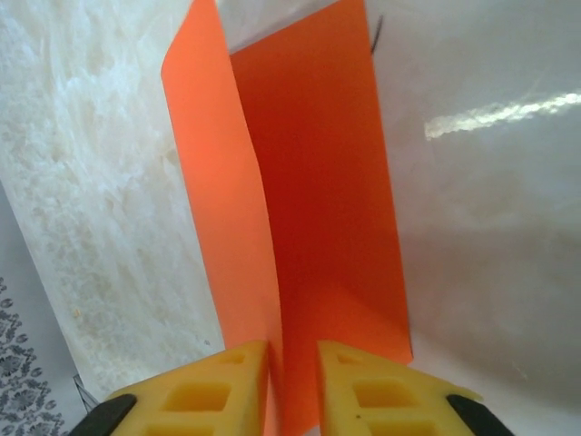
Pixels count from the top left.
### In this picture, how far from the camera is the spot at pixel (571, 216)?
6.8 cm.

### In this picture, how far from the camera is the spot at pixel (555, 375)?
7.9 cm.

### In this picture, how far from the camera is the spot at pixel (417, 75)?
7.9 cm.

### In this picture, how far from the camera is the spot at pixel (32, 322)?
52.6 cm.

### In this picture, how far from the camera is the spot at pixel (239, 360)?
7.9 cm.

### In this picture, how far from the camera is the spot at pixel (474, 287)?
8.5 cm.

